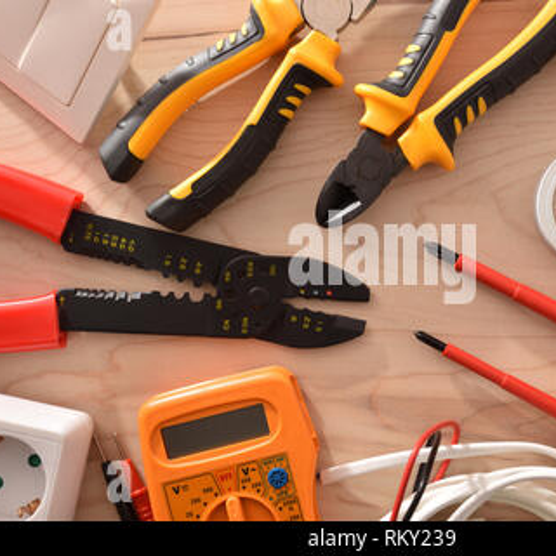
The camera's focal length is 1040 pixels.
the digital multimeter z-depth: 42.9 centimetres.
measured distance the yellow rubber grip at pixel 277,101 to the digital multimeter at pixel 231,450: 14.5 centimetres.
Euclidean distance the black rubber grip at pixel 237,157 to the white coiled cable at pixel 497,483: 16.9 centimetres.
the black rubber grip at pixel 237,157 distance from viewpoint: 42.5 centimetres.
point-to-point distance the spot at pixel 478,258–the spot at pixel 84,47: 18.7 centimetres.
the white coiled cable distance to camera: 41.3 centimetres.
